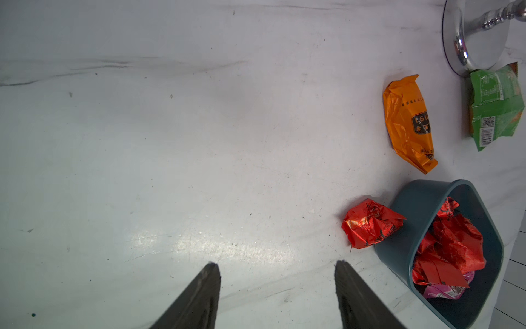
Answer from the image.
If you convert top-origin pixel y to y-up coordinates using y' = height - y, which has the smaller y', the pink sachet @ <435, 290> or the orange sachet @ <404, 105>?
the pink sachet
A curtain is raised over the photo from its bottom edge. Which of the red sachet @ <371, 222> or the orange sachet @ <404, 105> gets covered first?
the red sachet
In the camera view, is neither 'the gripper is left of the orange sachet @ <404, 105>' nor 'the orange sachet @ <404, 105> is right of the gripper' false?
yes
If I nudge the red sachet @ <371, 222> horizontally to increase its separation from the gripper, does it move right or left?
right
